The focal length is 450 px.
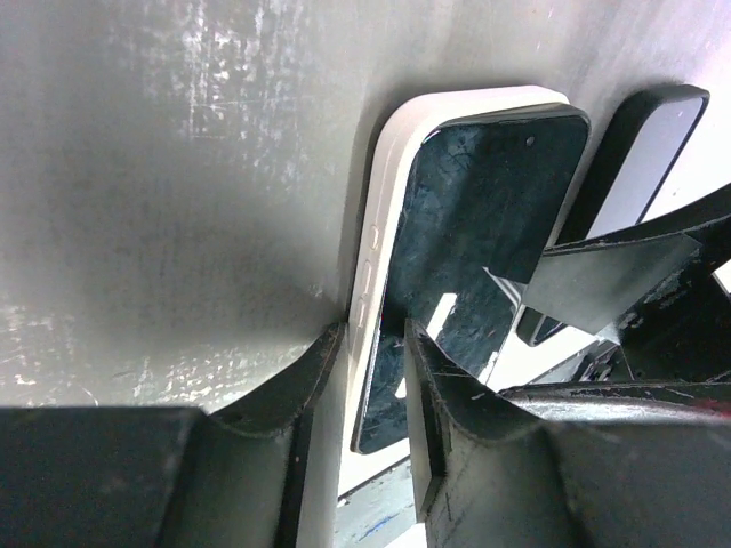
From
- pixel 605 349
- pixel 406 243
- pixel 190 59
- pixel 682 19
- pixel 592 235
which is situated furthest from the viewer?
pixel 605 349

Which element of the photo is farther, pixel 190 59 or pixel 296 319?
pixel 296 319

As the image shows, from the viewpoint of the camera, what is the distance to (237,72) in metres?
0.082

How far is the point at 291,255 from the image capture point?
4.61 inches

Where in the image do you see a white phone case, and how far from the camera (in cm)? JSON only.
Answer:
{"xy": [394, 150], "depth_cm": 10.8}

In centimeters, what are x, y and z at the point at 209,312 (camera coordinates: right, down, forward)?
(-4.0, 0.9, 11.0)

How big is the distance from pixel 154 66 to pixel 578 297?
0.176 metres

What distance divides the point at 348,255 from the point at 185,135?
60 millimetres

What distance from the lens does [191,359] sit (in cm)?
11.5

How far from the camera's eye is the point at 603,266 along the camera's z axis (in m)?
0.179

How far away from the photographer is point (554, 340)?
1.123 feet

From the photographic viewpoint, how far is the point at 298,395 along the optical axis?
0.085 m

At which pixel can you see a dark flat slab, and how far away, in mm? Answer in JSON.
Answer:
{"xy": [640, 150], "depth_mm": 199}

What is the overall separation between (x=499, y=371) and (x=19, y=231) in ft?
0.886

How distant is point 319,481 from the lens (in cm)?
6.6

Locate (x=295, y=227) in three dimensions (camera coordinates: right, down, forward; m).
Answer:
(-0.019, -0.012, 0.113)

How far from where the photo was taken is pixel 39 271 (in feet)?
0.261

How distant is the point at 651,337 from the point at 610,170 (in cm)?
7.6

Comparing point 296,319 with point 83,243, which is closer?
point 83,243
